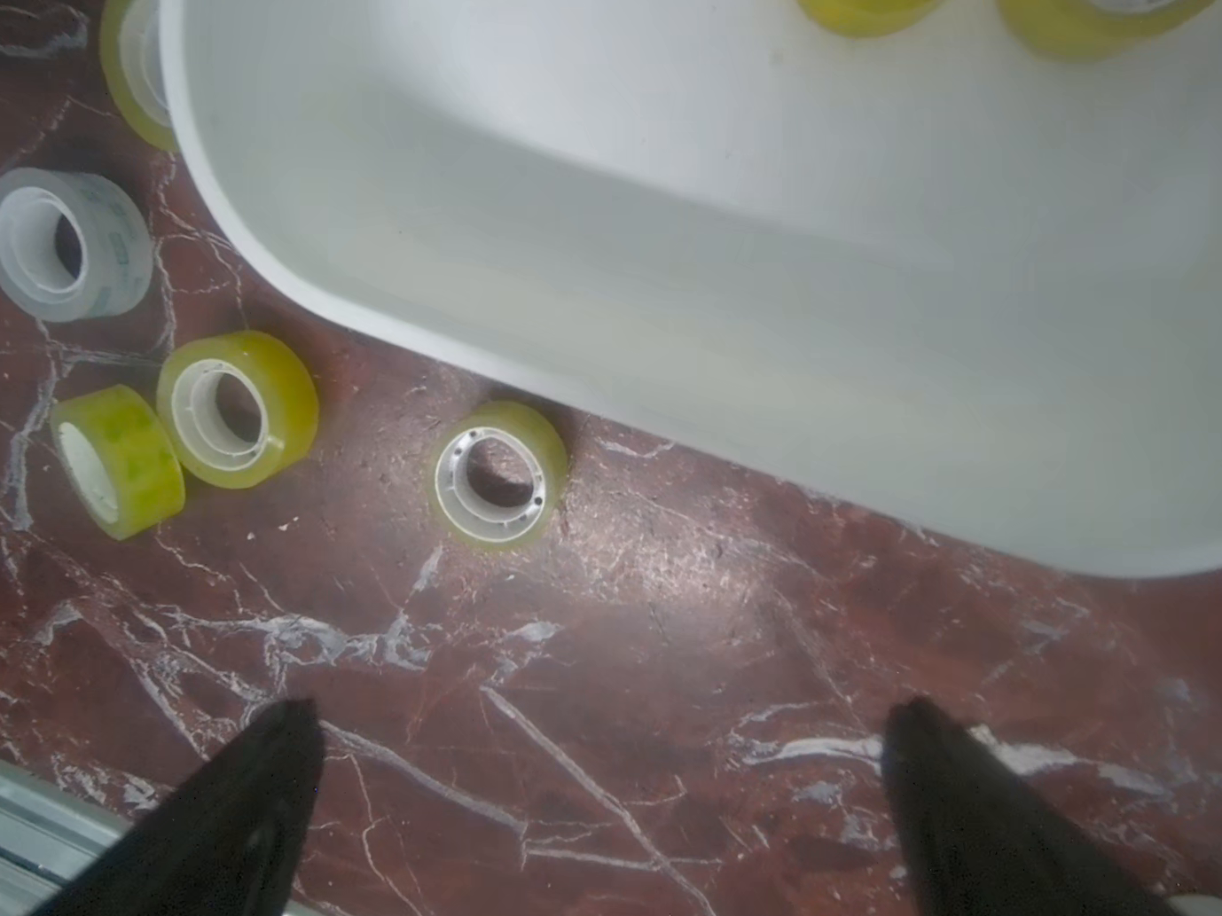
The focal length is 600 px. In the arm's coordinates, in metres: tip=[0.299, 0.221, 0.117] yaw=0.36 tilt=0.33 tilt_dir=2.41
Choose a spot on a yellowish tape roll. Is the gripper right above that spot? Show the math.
Yellowish tape roll: at (112, 443)
Spot straight below the gripper: (649, 494)
Gap right in the image ≈ -0.173 m
Gap up in the image ≈ 0.014 m
Image right, in the arm's axes = (cos(yaw), sin(yaw)) = (cos(0.36), sin(0.36)) = (0.936, 0.352)
Image up, in the arm's axes = (-sin(yaw), cos(yaw)) = (-0.352, 0.936)
Move = gap right × image right + gap up × image up = -0.173 × (0.936, 0.352) + 0.014 × (-0.352, 0.936) = (-0.167, -0.048) m
Goal = tip + move = (0.299, 0.221) + (-0.167, -0.048) = (0.132, 0.173) m
Length of the move = √((-0.167)² + (-0.048)²) = 0.174 m
Lined up (within 0.02 m)? 0.174 ≥ 0.02, so no
